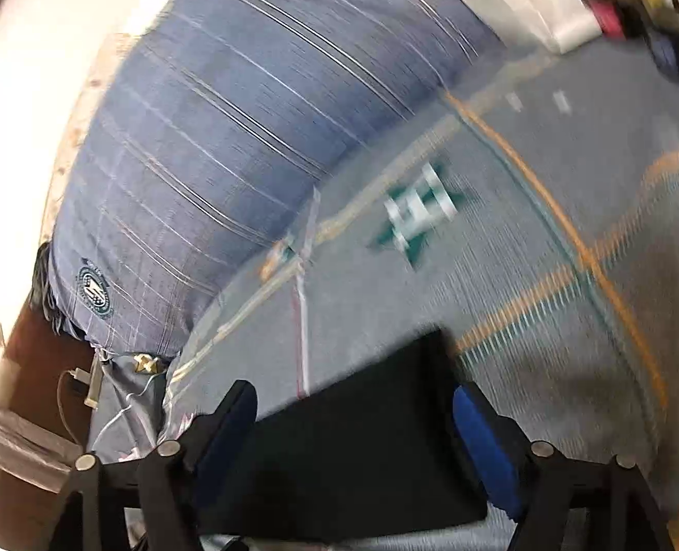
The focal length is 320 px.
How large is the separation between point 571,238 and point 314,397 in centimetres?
20.9

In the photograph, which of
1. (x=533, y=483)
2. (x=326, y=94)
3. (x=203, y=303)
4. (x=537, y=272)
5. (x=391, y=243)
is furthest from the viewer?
(x=203, y=303)

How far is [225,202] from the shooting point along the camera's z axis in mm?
485

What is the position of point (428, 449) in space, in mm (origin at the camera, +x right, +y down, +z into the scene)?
(47, 93, 148)

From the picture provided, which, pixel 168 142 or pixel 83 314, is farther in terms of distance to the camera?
pixel 83 314

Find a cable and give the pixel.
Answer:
(60, 404)

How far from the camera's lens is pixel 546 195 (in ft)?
0.566

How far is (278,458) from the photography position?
0.231 m

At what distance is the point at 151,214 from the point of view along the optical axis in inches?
19.76

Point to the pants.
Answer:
[346,456]

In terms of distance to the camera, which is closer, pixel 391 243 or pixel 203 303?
pixel 391 243

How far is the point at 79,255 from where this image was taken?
22.25 inches

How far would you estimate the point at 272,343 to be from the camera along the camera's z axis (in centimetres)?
33.5

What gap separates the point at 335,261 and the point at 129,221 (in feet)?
1.498

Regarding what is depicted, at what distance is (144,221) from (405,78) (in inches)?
19.73

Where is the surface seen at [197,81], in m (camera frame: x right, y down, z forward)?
(-0.217, -0.299, 0.385)

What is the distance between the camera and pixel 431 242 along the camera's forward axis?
23.1cm

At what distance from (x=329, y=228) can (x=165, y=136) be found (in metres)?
0.339

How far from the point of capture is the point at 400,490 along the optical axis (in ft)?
0.487
